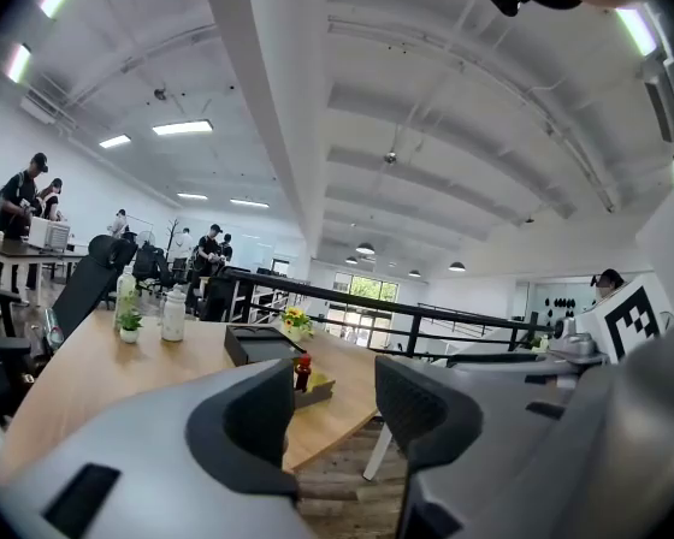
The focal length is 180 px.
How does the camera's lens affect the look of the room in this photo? It gives a wide, fisheye-like view that makes straight lines look curved or tilted.
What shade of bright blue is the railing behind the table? It isn't blue; the railing is black.
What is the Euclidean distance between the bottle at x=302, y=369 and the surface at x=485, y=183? around 4.76 m
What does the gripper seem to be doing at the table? Reaching toward or handling small items
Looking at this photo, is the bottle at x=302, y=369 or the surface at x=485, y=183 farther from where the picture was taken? the surface at x=485, y=183
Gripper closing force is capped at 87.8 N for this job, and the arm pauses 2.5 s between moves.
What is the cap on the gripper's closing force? 87.8 N
